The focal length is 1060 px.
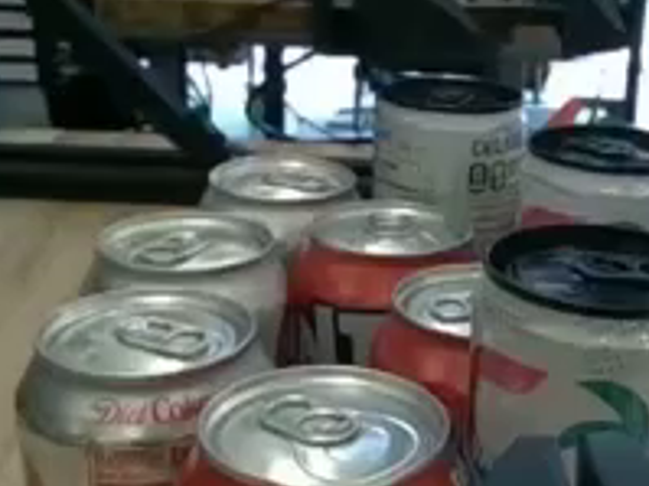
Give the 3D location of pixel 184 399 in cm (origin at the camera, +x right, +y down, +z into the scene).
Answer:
(-3.3, 3.9, 26.5)

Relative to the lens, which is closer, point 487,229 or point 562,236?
point 562,236

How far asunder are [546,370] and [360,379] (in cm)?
5.4

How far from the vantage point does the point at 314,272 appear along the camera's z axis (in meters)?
0.347

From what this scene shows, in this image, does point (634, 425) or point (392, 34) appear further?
point (392, 34)

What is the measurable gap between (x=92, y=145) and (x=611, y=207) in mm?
597

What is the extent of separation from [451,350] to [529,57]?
1.033 ft

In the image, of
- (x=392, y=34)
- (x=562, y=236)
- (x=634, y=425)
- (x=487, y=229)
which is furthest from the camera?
(x=392, y=34)

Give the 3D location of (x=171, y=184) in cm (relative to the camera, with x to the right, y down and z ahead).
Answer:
(-10.4, -4.0, 77.8)

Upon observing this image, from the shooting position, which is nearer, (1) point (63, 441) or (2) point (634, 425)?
(2) point (634, 425)

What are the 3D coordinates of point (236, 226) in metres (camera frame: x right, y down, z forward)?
(-0.028, -0.005, 0.371)

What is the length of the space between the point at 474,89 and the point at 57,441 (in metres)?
0.215

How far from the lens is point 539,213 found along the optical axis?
1.058ft

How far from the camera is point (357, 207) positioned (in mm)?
383

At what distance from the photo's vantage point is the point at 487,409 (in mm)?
230

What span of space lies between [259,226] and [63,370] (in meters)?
0.110

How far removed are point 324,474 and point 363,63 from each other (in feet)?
1.243

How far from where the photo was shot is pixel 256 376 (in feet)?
0.840

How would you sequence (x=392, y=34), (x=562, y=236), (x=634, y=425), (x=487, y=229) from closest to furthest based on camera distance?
(x=634, y=425) < (x=562, y=236) < (x=487, y=229) < (x=392, y=34)

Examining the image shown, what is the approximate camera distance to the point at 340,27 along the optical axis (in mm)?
558

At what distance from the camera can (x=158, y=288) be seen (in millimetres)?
327

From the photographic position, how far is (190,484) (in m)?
0.229

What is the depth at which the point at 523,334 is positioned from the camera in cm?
21.7
